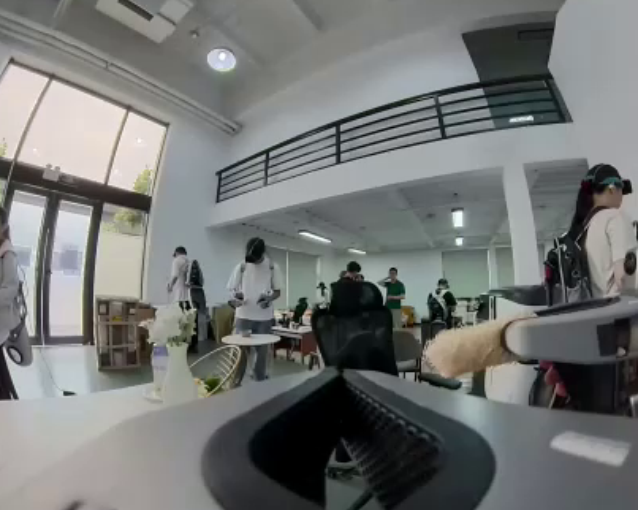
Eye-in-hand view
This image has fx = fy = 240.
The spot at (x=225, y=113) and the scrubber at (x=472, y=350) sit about 6.2 m from each other.
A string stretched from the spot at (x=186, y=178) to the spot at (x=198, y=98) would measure 1.8 m.
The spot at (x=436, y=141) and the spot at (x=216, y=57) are 4.0 m apart.
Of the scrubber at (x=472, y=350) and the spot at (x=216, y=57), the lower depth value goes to the scrubber at (x=472, y=350).
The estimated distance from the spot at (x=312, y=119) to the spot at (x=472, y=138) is 2.7 m.
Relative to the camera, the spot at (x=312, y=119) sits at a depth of 3.9 m.
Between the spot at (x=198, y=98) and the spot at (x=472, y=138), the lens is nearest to the spot at (x=472, y=138).
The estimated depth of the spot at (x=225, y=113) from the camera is 4.9 m.
